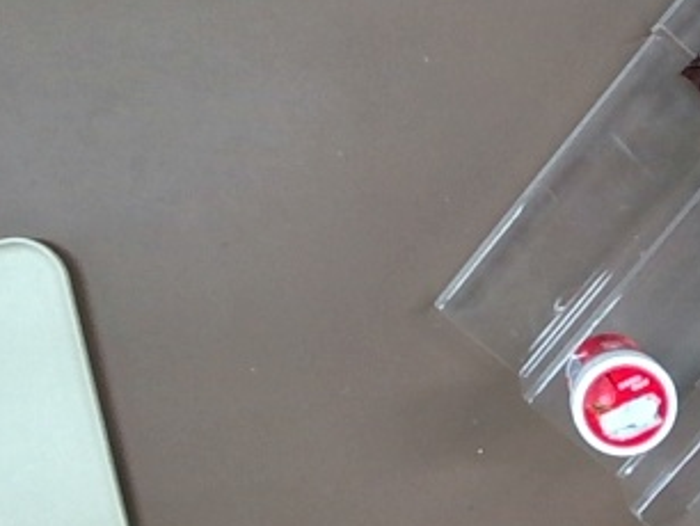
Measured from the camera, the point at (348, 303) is 614 mm away.
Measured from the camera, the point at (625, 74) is 562 mm away.
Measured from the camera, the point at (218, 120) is 617 mm away.
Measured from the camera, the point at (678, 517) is 582 mm away.
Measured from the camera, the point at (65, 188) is 641 mm away.
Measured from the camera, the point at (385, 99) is 596 mm away.
